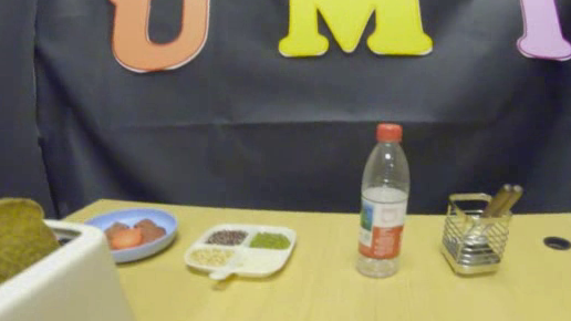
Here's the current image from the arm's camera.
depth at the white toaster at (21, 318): 16.0 centimeters
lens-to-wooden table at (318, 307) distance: 40.5 centimeters
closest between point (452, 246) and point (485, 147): point (452, 246)
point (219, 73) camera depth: 82.6 centimeters
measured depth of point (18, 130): 77.6 centimeters
